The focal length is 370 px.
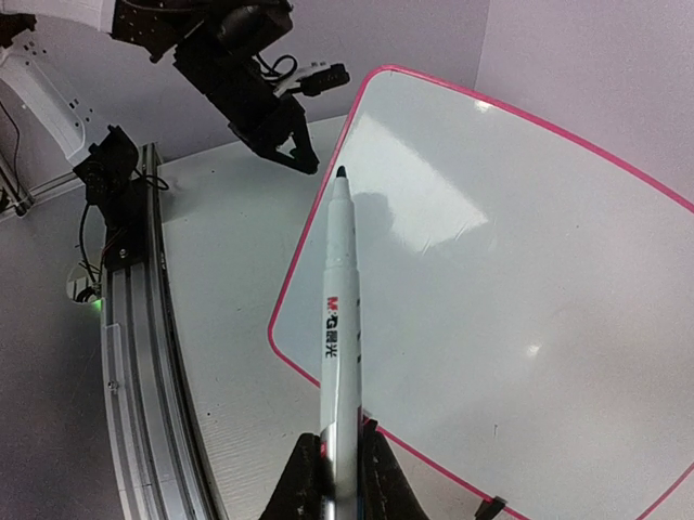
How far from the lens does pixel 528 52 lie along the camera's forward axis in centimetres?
62.3

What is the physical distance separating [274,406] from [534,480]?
0.26 metres

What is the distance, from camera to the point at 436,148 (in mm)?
265

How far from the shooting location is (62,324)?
409mm

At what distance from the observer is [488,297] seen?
0.855 ft

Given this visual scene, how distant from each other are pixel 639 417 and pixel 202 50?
0.49 metres

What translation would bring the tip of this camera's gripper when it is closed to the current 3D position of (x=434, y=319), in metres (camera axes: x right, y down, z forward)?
(0.072, -0.005, 0.191)

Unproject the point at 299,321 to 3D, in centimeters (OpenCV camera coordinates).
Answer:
(-3.8, 5.8, 35.1)

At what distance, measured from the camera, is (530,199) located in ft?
0.77

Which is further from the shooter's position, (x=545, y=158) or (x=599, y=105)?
(x=599, y=105)

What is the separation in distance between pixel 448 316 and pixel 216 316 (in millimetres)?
279

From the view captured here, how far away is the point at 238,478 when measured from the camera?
0.31 metres

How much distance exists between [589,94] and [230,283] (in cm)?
68.3

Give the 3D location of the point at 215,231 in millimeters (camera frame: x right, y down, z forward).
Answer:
(-181, -43, 524)

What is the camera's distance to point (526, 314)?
247mm

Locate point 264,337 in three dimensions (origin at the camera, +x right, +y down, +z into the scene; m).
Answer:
(-0.086, 0.088, 0.415)

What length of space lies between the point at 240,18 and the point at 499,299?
0.31 metres

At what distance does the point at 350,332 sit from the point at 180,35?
323mm

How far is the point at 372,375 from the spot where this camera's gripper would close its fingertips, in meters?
0.23

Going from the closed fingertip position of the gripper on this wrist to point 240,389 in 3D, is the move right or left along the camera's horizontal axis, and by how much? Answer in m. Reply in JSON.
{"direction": "left", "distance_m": 0.108}

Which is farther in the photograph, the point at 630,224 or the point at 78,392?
the point at 78,392

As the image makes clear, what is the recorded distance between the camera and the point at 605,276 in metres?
0.21

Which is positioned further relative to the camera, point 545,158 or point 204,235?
point 204,235

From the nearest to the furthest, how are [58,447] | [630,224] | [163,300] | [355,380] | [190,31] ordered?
[355,380]
[630,224]
[190,31]
[58,447]
[163,300]

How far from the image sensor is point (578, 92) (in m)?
0.55

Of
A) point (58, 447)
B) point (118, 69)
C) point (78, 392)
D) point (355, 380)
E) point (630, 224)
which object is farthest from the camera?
point (118, 69)

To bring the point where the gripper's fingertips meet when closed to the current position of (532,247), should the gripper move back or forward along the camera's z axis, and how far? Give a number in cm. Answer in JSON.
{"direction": "forward", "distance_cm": 14.6}
